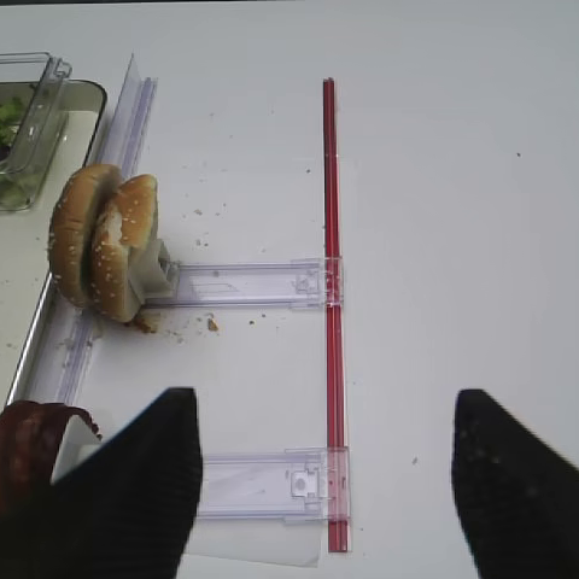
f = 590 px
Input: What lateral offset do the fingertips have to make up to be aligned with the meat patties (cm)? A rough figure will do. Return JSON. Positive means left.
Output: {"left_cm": 14}
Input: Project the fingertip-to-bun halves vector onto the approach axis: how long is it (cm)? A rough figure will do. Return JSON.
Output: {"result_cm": 21}
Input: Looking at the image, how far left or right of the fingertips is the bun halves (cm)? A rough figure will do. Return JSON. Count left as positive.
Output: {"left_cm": 12}
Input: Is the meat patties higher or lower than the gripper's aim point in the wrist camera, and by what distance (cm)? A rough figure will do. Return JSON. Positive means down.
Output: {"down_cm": 10}
